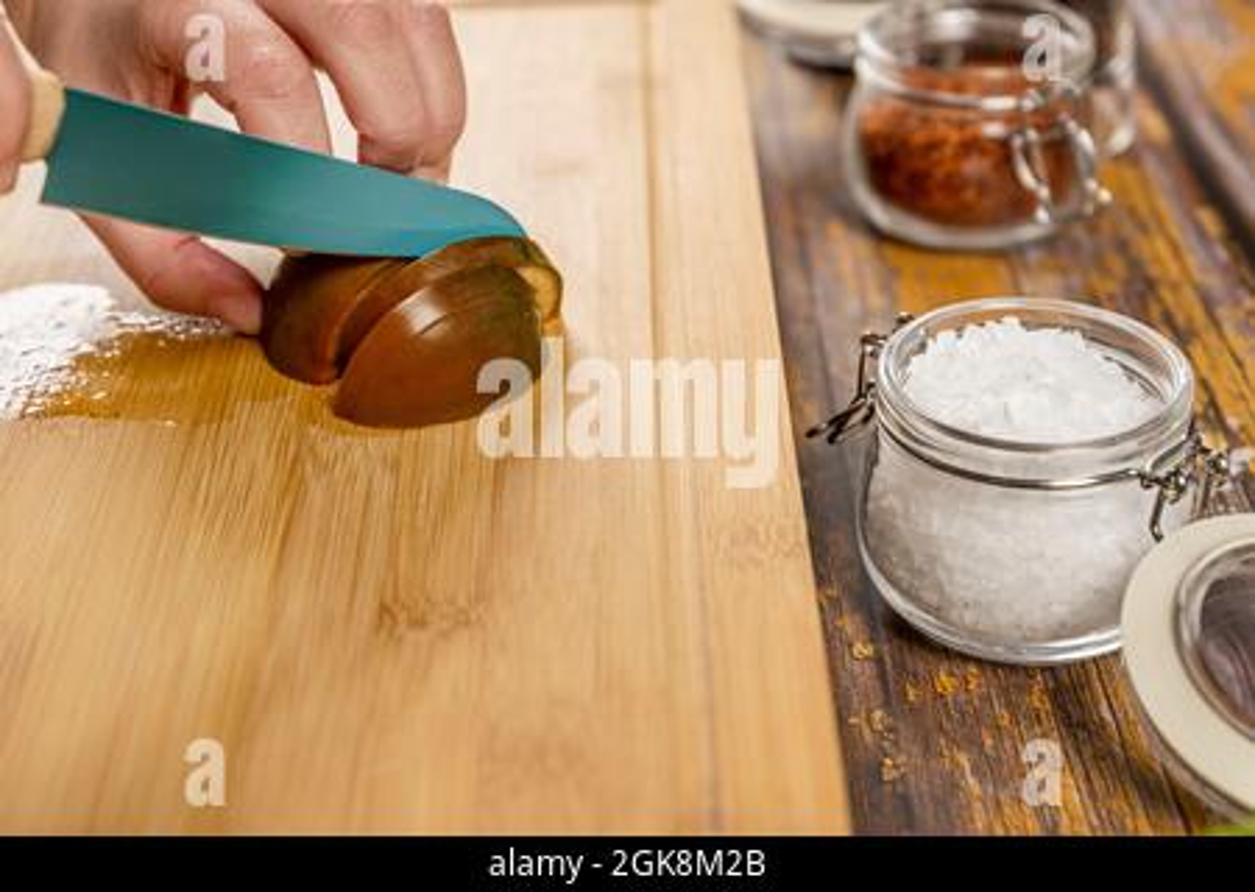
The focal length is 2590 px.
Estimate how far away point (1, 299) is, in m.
0.737
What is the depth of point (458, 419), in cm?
67.7
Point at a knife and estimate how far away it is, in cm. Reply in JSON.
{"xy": [238, 182], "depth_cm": 64.8}
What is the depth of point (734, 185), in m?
0.780
